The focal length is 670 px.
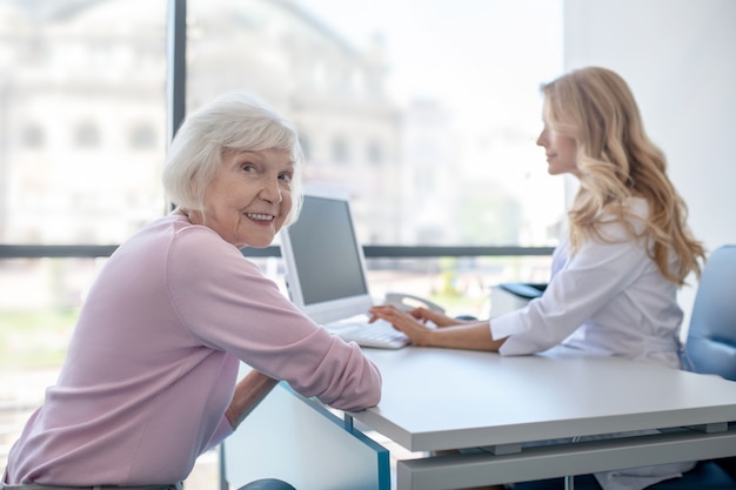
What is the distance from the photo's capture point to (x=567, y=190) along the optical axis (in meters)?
3.62

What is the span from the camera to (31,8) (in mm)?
2529

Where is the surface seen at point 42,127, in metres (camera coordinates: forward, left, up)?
(2.57, 1.25, 0.45)

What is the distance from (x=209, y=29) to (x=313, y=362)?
213 cm

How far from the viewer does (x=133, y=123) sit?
270cm

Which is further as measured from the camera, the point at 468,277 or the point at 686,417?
the point at 468,277

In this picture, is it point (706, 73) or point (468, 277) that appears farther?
point (468, 277)

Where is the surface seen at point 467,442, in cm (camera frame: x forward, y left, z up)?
(100, -15, -29)

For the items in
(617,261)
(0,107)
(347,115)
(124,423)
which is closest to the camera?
(124,423)

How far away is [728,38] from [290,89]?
182 centimetres

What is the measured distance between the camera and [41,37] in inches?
100

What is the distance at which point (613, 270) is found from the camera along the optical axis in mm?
1631

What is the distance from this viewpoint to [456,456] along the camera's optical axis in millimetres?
1048

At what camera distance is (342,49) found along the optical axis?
310 centimetres

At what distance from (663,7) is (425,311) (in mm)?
2004

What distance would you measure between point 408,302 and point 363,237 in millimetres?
774

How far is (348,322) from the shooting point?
6.99 feet

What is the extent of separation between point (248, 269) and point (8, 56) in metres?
1.95

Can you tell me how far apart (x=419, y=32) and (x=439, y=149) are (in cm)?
58

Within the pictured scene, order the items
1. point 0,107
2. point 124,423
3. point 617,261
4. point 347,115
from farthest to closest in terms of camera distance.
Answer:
point 347,115, point 0,107, point 617,261, point 124,423

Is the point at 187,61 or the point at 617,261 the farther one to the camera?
the point at 187,61

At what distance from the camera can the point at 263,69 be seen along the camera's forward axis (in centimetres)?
295

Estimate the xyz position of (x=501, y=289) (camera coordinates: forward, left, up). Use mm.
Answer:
(2086, -416, -139)
